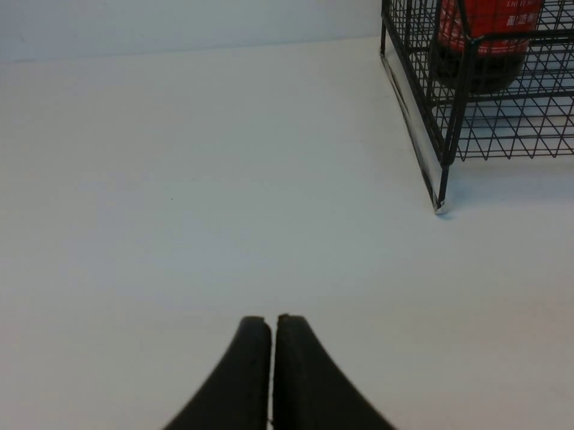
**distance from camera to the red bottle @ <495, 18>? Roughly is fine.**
37 centimetres.

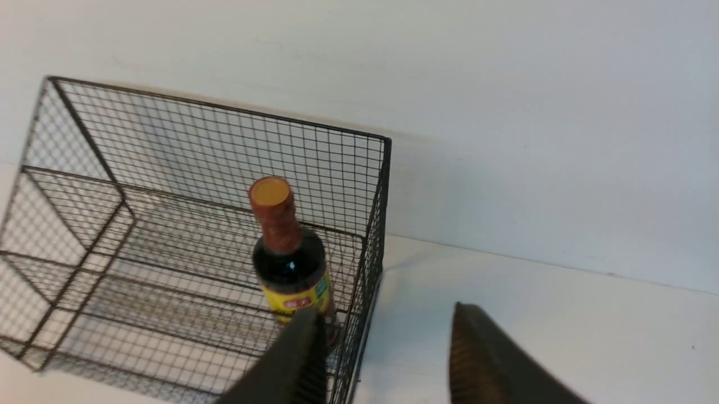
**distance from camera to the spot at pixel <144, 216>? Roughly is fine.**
73 centimetres.

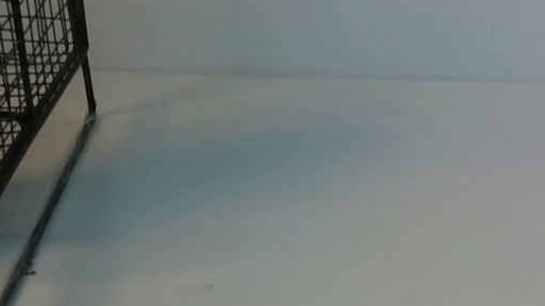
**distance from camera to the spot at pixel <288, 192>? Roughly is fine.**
48 centimetres.

